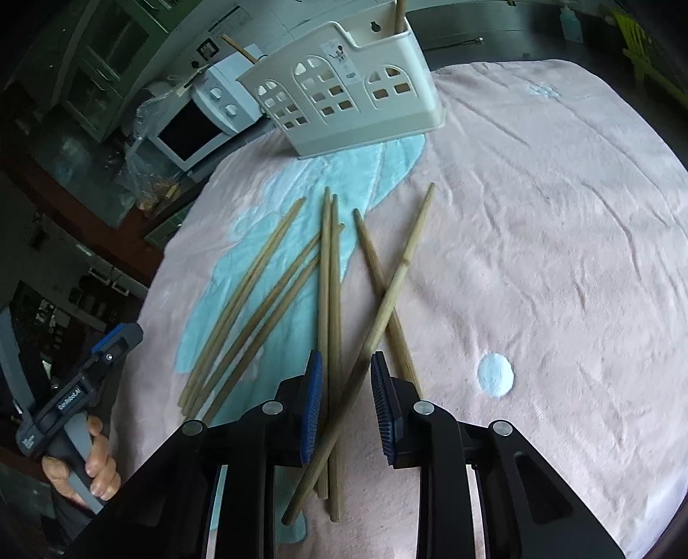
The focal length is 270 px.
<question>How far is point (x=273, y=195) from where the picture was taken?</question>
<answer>300 millimetres</answer>
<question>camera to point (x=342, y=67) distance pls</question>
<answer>179 millimetres</answer>
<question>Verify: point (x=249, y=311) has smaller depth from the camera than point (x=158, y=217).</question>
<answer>yep</answer>
